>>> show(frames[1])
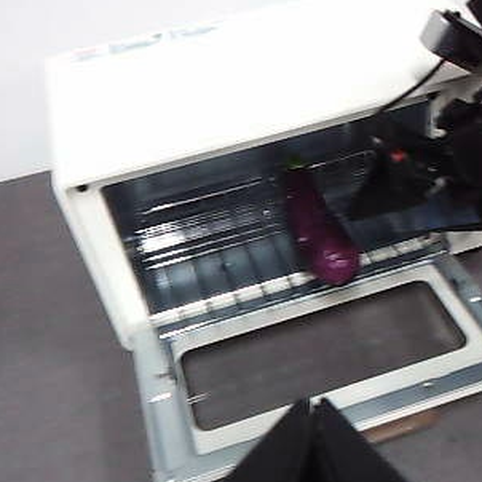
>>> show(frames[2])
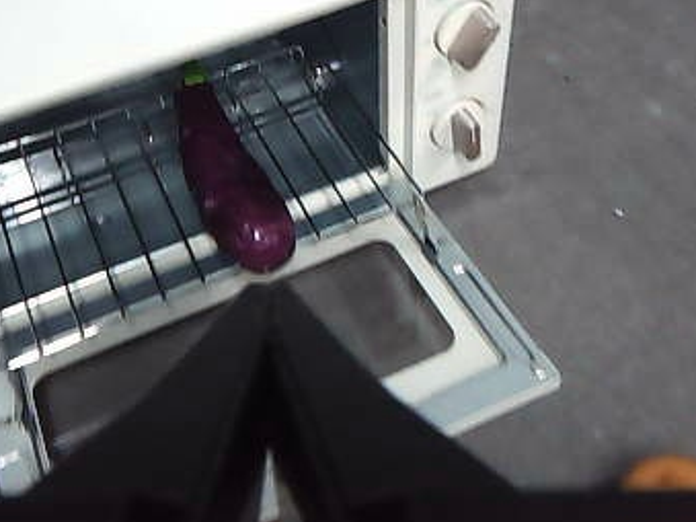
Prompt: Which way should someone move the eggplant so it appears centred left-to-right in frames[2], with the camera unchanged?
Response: right

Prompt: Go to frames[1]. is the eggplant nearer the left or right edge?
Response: right

